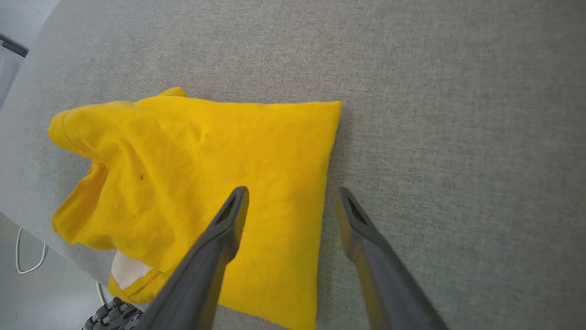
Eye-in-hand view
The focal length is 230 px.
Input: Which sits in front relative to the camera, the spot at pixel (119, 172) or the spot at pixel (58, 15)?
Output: the spot at pixel (119, 172)
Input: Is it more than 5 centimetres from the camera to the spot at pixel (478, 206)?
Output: yes
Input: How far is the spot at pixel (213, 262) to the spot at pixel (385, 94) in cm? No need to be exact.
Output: around 14 centimetres
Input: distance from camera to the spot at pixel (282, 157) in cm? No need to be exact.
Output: around 14 centimetres
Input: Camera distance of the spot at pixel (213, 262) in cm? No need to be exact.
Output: around 7 centimetres
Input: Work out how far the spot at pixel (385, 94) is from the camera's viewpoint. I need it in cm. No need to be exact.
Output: around 15 centimetres
